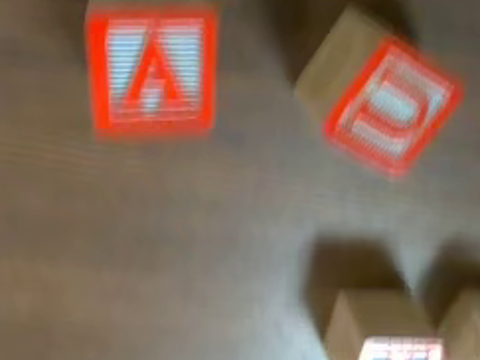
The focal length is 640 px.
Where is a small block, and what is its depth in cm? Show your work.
Pixel: (149, 20)
Edge pixels: (89, 61), (216, 61)
Size in the image = 216 - 89 = 127 px
Real size ≈ 3.0 cm
Depth = focal length · real size / size in the image = 640 · 3.0 / 127 = 15.1 cm
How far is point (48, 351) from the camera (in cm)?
23.5
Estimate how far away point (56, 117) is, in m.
0.19
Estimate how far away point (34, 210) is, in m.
0.20
